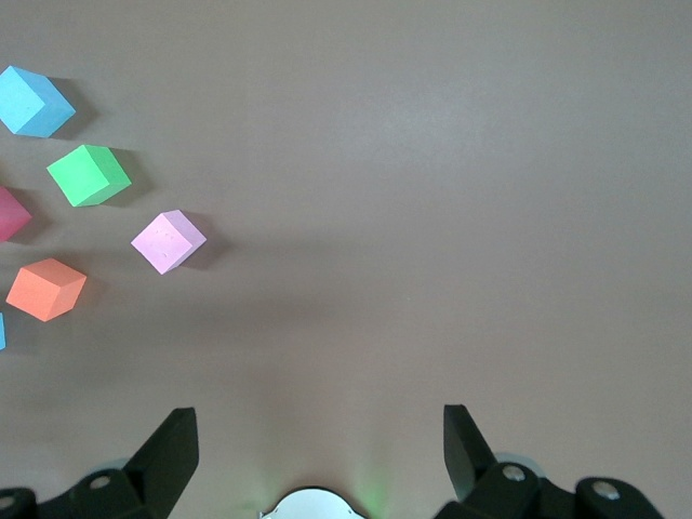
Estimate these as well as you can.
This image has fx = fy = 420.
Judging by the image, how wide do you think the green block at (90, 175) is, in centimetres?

Probably around 8.0 cm.

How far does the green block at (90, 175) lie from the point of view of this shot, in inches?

About 21.5 in.

